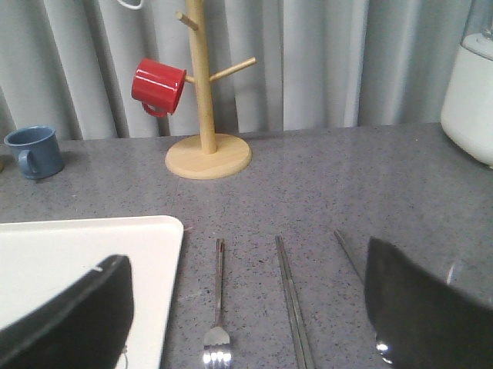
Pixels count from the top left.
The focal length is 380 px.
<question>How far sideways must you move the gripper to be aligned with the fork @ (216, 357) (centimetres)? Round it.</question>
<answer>left: 3</answer>
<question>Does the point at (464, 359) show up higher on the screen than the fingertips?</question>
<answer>no</answer>
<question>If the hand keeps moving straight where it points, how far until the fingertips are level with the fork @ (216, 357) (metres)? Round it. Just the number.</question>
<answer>0.17</answer>
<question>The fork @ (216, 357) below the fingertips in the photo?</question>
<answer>yes</answer>
